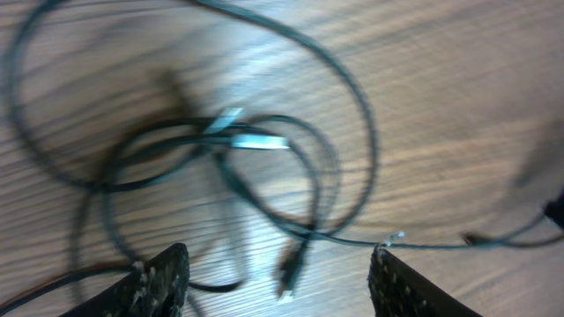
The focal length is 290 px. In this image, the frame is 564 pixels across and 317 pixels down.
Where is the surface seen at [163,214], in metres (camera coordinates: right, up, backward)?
(-0.083, -0.039, -0.199)

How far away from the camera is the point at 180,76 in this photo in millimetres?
178

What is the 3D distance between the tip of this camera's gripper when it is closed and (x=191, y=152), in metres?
0.12

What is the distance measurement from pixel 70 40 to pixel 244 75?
0.325 feet

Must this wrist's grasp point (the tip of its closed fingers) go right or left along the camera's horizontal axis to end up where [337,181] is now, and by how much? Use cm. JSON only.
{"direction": "right", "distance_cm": 4.5}

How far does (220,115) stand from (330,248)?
0.467 feet

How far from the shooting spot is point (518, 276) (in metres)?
0.32

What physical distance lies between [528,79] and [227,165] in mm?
266

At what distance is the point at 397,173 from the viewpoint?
0.782 feet

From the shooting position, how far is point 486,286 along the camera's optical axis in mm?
308

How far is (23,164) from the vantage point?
0.17m

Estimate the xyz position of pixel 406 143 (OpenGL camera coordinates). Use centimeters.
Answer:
(10.1, 1.2, -23.2)

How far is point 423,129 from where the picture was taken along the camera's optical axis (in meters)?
0.23

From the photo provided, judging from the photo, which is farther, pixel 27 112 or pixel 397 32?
pixel 397 32

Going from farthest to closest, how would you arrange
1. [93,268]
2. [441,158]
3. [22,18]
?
[441,158]
[93,268]
[22,18]

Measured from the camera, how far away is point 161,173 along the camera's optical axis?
0.19 meters

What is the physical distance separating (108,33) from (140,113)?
47 millimetres

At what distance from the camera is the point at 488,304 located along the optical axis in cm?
31.7

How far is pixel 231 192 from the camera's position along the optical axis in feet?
0.68

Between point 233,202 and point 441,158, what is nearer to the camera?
point 233,202

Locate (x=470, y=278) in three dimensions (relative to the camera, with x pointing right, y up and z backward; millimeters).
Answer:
(197, -126, -298)

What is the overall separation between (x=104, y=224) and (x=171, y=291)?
0.14 meters

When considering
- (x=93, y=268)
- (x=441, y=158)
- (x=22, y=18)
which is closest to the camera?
(x=22, y=18)

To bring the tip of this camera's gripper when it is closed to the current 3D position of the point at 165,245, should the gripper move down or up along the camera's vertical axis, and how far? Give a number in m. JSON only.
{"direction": "down", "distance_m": 0.028}

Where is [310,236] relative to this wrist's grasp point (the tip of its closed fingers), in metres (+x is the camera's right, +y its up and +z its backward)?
(0.024, -0.029, -0.139)

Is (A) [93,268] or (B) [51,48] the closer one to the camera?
(B) [51,48]

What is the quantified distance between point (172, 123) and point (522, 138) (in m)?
0.30
